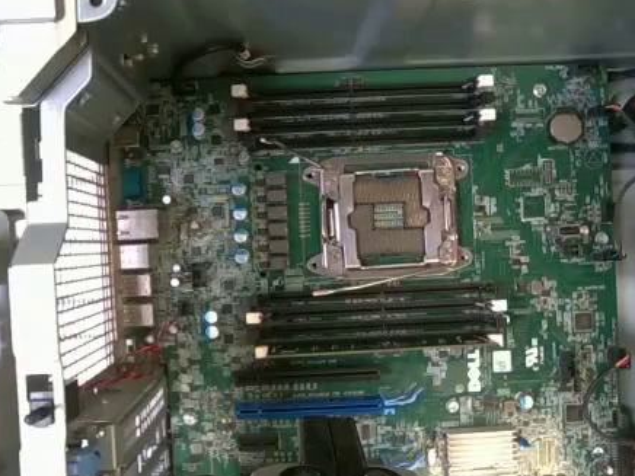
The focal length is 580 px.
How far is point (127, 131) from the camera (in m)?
0.33
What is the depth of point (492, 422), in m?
0.36
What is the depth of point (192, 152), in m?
0.35
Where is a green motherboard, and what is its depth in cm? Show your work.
Position in the image: (466, 335)
Endpoints: (153, 305), (613, 291)
Size in pixels = √((613 − 153)² + (305 − 291)²) = 460 px
Physical size ≈ 28.8 cm
Distance = focal length × physical size / size in pixels = 580 × 28.8 / 460 = 36.3 cm
